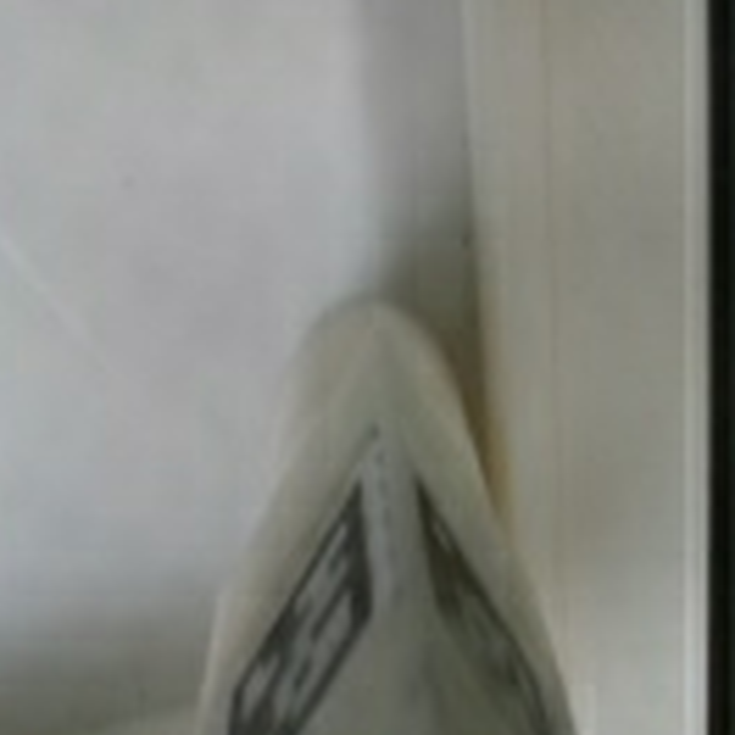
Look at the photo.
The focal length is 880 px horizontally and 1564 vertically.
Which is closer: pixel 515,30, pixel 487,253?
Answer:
pixel 515,30
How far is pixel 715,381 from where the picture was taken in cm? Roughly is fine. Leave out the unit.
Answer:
14
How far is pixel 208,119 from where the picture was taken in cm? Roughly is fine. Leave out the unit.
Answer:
13
